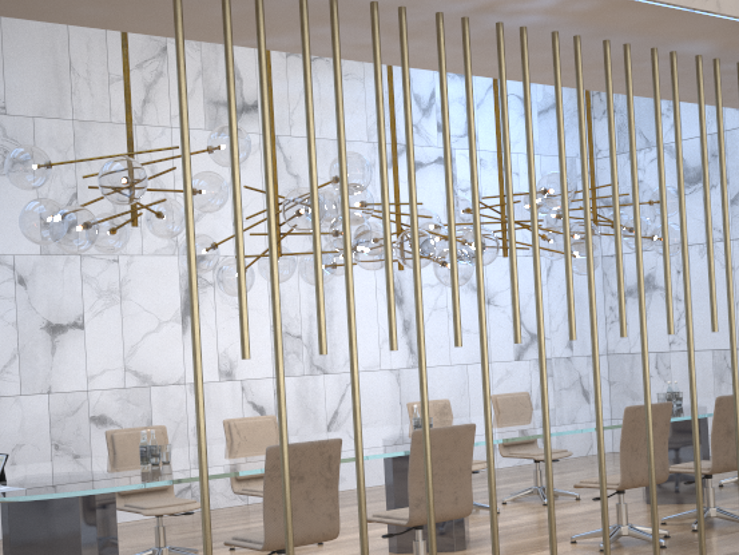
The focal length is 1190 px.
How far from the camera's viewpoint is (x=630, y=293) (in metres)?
14.8

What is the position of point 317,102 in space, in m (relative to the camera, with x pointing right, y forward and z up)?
(-0.55, 12.71, 1.85)

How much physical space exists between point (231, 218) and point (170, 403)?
1962mm

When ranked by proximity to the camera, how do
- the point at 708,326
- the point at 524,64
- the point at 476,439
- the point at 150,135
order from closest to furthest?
the point at 524,64
the point at 476,439
the point at 150,135
the point at 708,326

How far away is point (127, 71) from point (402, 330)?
20.3 feet

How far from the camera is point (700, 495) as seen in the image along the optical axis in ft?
13.3

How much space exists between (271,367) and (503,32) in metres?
8.70

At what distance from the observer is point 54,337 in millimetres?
10770

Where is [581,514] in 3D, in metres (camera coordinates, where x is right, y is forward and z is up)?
(1.78, 9.83, -1.98)

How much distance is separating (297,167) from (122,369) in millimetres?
2888

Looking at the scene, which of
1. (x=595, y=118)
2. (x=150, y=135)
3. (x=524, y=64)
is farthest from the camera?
(x=595, y=118)

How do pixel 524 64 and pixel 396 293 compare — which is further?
pixel 396 293

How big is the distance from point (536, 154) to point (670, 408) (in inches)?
266

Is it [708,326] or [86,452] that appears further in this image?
[708,326]

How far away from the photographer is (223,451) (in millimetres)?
8140

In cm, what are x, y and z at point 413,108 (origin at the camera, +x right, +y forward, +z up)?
(50, 1349, 190)

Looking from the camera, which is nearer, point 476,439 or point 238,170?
point 238,170

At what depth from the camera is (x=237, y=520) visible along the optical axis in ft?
35.0

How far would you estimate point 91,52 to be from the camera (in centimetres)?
1124

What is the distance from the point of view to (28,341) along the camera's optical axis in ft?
34.9

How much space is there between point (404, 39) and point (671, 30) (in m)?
1.13

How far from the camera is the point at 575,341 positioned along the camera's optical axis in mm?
14733

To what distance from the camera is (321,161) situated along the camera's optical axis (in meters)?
12.7
